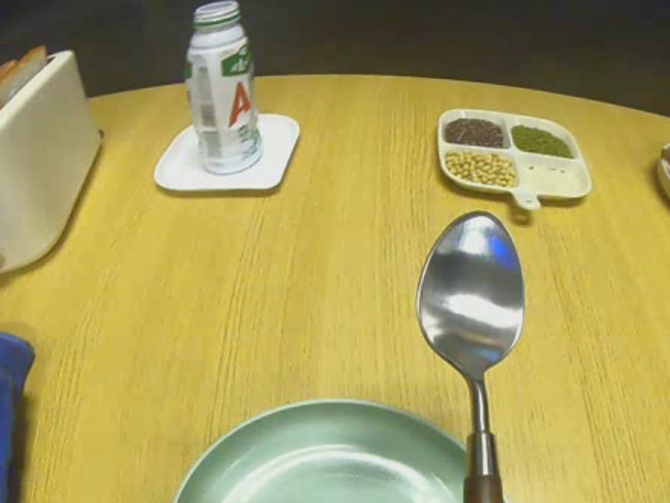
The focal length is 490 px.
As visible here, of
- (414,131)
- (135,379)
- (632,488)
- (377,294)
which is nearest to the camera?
(632,488)

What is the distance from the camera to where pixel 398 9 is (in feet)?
1.90

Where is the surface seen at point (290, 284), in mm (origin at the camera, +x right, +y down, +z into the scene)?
(-35, 28, 382)

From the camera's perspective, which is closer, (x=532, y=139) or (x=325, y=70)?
(x=532, y=139)

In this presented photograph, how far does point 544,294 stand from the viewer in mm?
378

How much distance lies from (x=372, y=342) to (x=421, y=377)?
0.04 m

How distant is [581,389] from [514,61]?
0.56 m

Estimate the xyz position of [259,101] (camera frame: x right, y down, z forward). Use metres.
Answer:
(-0.115, -0.232, 0.627)

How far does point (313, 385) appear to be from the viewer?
317 millimetres

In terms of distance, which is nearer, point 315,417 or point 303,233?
point 315,417

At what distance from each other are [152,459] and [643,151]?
2.265 feet

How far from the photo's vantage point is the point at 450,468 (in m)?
0.25

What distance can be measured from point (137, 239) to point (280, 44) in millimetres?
391

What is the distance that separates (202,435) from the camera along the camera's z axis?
0.29 metres

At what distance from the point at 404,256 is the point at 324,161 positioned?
0.548 ft

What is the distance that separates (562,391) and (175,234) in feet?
1.16

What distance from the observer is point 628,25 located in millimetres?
533

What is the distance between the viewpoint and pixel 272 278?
386 millimetres

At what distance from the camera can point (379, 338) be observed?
0.35 m

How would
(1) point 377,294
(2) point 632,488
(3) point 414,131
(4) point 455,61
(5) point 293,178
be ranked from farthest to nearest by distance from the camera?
(4) point 455,61 → (3) point 414,131 → (5) point 293,178 → (1) point 377,294 → (2) point 632,488

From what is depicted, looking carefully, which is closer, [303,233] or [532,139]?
[303,233]

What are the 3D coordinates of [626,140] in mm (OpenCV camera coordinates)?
(386, -202, 589)

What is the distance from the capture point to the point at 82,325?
352mm
